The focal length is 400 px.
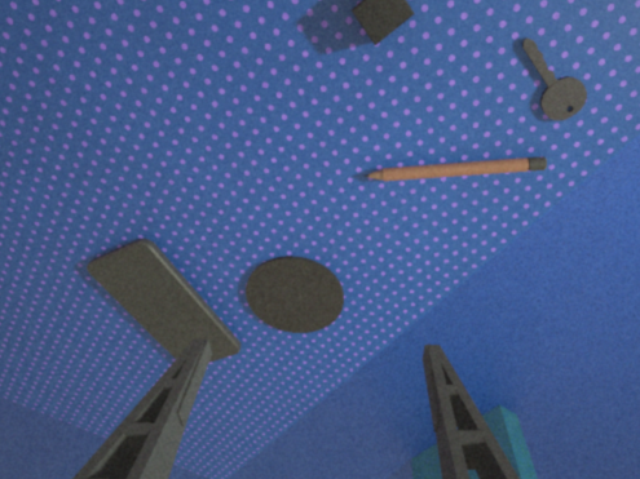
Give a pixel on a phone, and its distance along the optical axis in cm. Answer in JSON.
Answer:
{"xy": [162, 298], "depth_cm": 36.2}

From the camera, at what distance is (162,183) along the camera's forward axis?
0.305 metres

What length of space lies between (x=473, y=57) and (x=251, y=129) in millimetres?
151

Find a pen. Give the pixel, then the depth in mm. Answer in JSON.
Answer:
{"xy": [460, 169], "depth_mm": 260}

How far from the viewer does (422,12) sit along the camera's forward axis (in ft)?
0.715

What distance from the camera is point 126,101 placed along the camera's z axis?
271mm

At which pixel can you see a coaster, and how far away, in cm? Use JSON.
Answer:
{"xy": [295, 295], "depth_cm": 34.8}

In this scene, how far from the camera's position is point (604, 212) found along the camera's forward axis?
1.033 m

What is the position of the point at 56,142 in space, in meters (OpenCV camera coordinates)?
(-0.188, -0.071, 0.296)

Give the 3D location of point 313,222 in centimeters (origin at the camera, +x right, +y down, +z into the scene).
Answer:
(-0.4, -1.4, 30.8)

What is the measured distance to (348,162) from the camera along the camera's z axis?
0.276 meters

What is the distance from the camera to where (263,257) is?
0.334 meters

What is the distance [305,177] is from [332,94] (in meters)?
0.063

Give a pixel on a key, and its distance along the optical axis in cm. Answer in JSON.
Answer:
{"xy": [556, 88], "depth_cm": 22.8}

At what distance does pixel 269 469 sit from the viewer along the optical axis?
6.487 feet

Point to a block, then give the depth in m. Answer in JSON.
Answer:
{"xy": [383, 10], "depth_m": 0.206}

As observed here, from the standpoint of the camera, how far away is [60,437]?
6.525 ft
